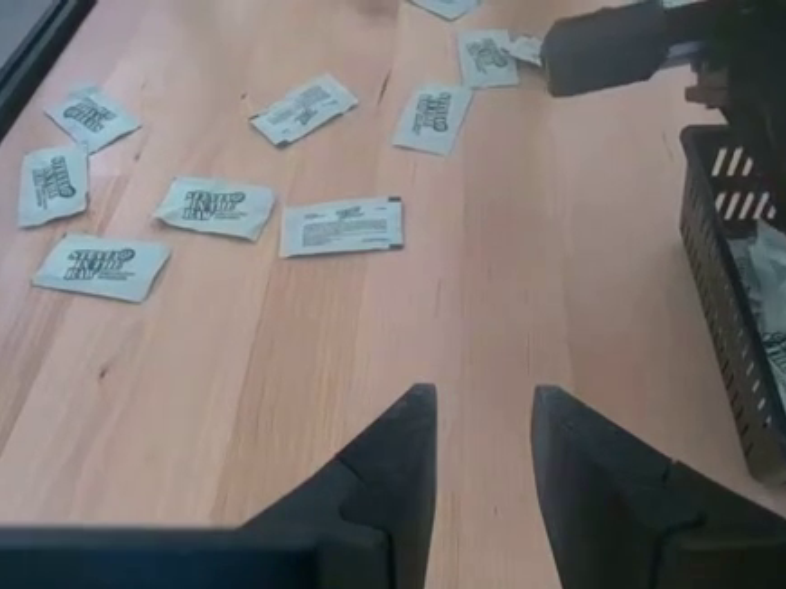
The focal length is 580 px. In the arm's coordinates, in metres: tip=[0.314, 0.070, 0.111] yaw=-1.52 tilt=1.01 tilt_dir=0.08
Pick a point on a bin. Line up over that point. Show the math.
Bin: pixel (770, 429)
Where the gripper would land: (476, 587)
Offset right in the image ≈ 0.095 m
Offset up in the image ≈ 0.035 m
Image right, in the arm's axes = (cos(yaw), sin(yaw)) = (cos(-1.52), sin(-1.52)) = (0.051, -0.999)
Image up, in the arm's axes = (-sin(yaw), cos(yaw)) = (0.999, 0.051)
Move = offset right × image right + offset up × image up = 0.095 × (0.051, -0.999) + 0.035 × (0.999, 0.051) = (0.040, -0.093) m
Goal = tip + move = (0.314, 0.070) + (0.040, -0.093) = (0.354, -0.023) m
Length of the move = √(0.040² + (-0.093)²) = 0.101 m
Lined up before the move (within 0.02 m)? 0.101 ≥ 0.02, so no
